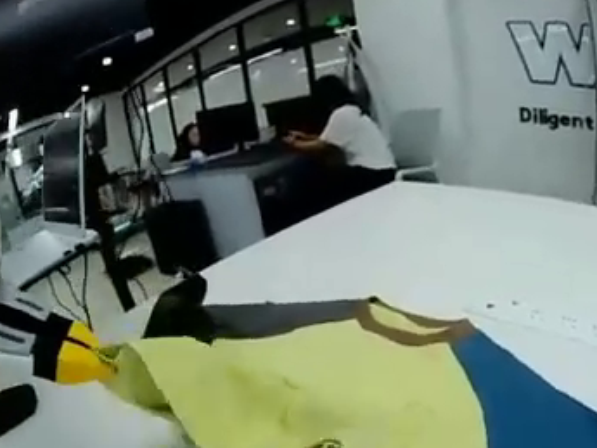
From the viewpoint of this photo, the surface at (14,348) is 18.6 cm away.
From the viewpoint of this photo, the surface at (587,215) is 65.1 cm away.
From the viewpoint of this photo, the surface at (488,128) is 225.8 cm away.
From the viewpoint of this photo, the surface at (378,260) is 57.5 cm away.
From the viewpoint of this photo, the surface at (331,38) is 331.3 cm away.
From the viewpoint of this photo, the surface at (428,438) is 23.3 cm away.
